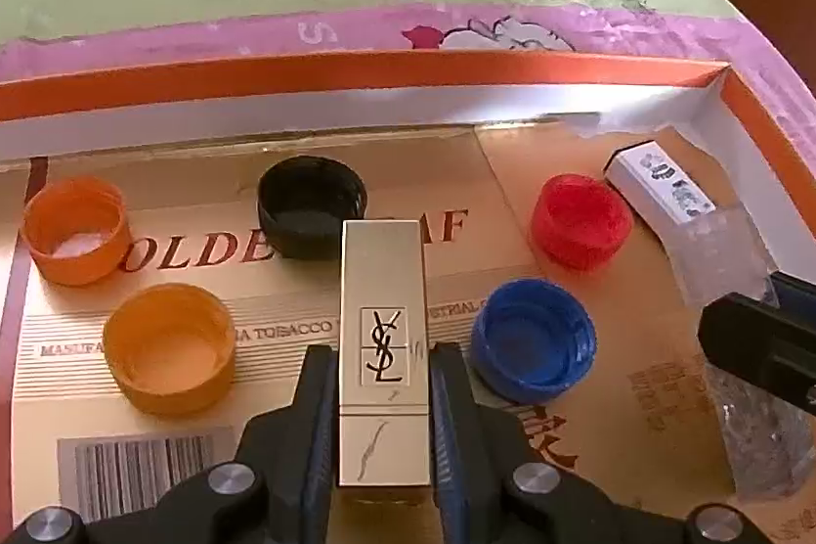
Q: So the gripper opens to 7 cm. Is the black cap @ (307, 197) narrow enough for it? Answer yes or no.
A: yes
Q: which way does the red cap @ (579, 214) need to move to get to the black cap @ (307, 197)? left or right?
A: left
Q: In this wrist-camera shot, is the blue cap @ (536, 342) to the right or the left of the black cap @ (307, 197)?
A: right
Q: From the blue cap @ (536, 342), which vertical direction in the image leads to the red cap @ (579, 214)? Say up or down.
A: up
Q: In image coordinates, must the black cap @ (307, 197) move up or down to reach the blue cap @ (536, 342)?
A: down
